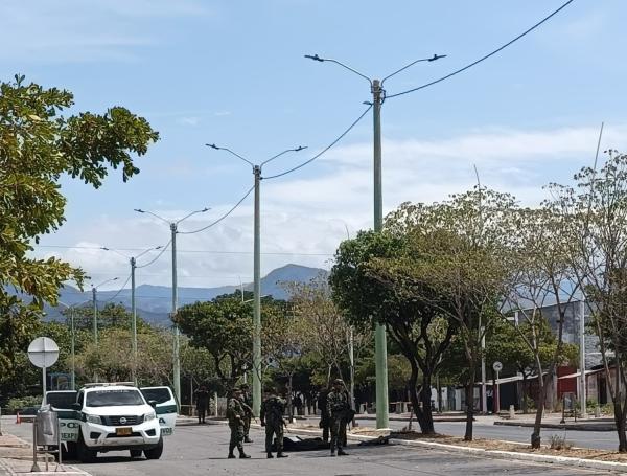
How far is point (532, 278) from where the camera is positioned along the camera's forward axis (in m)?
25.9

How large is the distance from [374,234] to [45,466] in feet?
35.0

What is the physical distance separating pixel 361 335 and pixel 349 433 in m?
8.48

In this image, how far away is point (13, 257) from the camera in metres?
12.3

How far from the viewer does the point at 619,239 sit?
890 inches

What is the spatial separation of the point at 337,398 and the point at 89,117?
48.2 feet

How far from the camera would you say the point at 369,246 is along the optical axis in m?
31.5

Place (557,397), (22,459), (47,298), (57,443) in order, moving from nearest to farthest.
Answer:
(47,298)
(57,443)
(22,459)
(557,397)

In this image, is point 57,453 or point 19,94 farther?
point 57,453

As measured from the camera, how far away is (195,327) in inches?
2421

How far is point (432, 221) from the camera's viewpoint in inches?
1155

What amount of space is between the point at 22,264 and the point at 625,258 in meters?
13.4

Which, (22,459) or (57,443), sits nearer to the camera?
(57,443)

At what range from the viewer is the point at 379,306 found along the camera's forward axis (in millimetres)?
31188

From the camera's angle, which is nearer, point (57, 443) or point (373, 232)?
point (57, 443)

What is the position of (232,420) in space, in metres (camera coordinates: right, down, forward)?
(-1.83, 4.12, 27.83)

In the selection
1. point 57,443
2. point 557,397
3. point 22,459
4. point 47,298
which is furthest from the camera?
point 557,397

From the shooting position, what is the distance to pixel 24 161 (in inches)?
509

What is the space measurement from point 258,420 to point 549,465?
28473 millimetres

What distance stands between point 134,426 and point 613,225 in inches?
483

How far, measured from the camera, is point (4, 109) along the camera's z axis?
13156 mm

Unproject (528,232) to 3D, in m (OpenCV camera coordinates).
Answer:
(4.47, -0.11, 25.58)

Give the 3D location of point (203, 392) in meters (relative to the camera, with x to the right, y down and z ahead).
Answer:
(-5.02, 7.04, 55.94)
